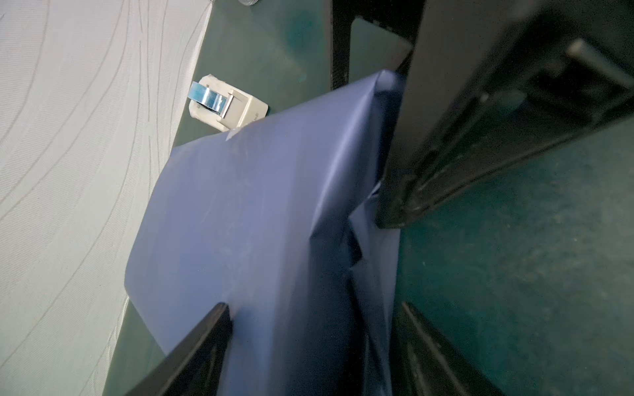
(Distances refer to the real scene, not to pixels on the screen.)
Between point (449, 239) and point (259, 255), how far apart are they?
99 mm

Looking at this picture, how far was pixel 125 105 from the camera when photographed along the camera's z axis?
41.6 cm

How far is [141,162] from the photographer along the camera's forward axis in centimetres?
43.1

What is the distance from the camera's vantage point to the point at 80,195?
0.36 m

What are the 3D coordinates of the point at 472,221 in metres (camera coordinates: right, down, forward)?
(0.082, 0.015, 0.114)

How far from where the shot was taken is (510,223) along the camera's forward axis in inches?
4.13

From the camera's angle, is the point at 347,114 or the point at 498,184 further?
the point at 498,184

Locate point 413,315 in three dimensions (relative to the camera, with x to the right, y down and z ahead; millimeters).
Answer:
(38, 44, 83)

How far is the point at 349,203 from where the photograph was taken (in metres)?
0.09

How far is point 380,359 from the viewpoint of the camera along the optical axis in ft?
0.33

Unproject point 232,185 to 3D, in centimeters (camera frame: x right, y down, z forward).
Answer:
(-4.6, -0.3, 12.5)

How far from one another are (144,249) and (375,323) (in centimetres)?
19.1

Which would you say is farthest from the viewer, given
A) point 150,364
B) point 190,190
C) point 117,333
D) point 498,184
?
point 117,333

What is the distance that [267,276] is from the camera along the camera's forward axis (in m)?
0.09

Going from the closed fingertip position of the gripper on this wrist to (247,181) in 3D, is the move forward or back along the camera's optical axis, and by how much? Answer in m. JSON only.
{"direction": "forward", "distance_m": 0.022}

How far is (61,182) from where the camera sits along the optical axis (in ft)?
1.14

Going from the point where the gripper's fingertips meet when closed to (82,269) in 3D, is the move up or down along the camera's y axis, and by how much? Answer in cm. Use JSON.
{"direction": "down", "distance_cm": 6.9}

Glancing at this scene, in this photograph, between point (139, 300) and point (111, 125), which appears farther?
point (111, 125)

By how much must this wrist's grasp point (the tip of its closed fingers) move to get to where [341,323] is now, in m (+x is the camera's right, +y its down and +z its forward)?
(0.013, 0.003, 0.002)

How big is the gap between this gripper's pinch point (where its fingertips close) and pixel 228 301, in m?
0.04

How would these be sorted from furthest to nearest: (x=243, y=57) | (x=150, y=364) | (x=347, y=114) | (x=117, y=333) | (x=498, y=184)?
(x=117, y=333)
(x=243, y=57)
(x=150, y=364)
(x=498, y=184)
(x=347, y=114)

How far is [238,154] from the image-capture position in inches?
5.13

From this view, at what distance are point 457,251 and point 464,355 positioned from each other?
0.04 m

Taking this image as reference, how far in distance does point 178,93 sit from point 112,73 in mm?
111

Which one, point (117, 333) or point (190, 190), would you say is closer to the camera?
point (190, 190)

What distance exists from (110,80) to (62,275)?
31.8cm

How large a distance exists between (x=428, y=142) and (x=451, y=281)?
0.280 feet
